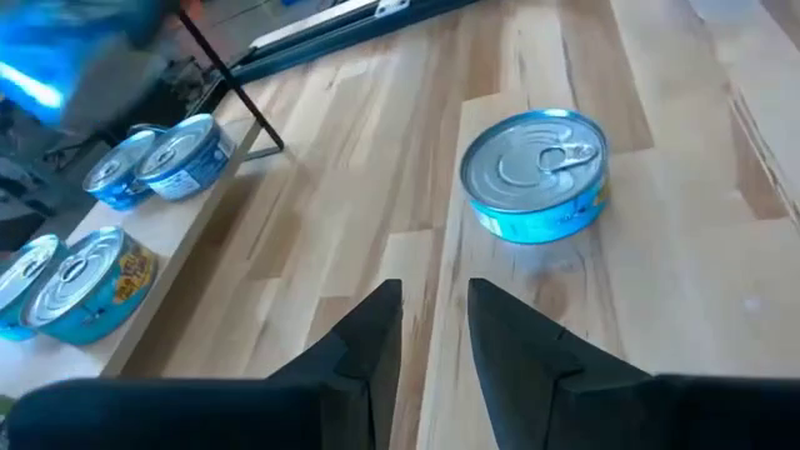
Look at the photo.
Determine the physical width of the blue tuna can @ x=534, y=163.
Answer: 7.6 cm
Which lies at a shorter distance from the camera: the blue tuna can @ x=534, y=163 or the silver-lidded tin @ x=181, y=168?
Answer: The blue tuna can
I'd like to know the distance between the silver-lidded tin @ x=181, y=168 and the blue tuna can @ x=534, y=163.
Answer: 28.6 cm
